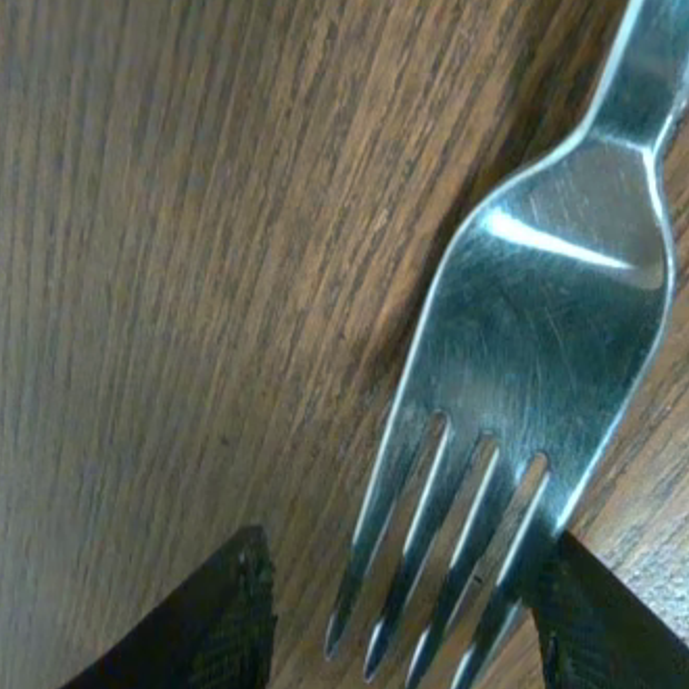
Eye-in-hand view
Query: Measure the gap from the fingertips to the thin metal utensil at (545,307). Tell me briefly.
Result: That's about 4.4 cm.
